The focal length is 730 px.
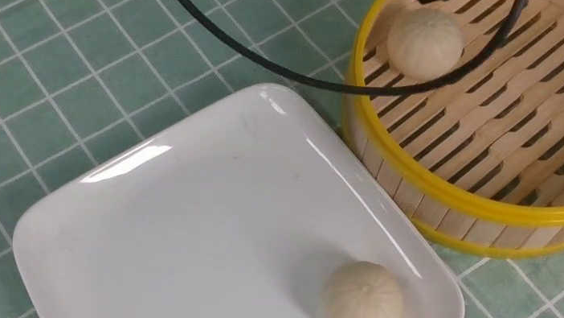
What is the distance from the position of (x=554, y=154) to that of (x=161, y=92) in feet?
0.982

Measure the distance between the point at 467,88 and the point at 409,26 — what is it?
0.067 metres

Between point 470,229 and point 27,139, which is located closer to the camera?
point 470,229

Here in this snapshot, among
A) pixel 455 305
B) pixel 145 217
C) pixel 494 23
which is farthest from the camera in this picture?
pixel 494 23

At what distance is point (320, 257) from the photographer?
1.672ft

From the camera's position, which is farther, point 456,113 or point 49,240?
point 456,113

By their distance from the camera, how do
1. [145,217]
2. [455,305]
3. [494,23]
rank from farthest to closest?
[494,23] → [145,217] → [455,305]

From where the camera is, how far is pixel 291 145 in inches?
21.82

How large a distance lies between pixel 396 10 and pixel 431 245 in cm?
17.8

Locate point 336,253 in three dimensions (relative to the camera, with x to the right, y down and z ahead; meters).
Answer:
(0.038, 0.067, 0.511)

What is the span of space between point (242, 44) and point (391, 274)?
21.7 cm

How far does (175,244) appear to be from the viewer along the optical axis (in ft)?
1.674

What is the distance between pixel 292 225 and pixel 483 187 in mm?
136

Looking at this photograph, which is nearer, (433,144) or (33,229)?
(33,229)

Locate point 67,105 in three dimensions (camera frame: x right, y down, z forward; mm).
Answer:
(-169, -42, 569)

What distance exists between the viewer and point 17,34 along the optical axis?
603 mm

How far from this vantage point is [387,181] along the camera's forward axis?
51.7 centimetres

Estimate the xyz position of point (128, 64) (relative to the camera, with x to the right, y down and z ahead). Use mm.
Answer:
(-125, -77, 596)

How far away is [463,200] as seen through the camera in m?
0.474

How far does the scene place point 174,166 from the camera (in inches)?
21.31

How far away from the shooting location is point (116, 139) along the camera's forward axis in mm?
556

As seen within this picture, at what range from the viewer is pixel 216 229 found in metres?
0.518

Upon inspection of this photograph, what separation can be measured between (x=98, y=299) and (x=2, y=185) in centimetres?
12.0
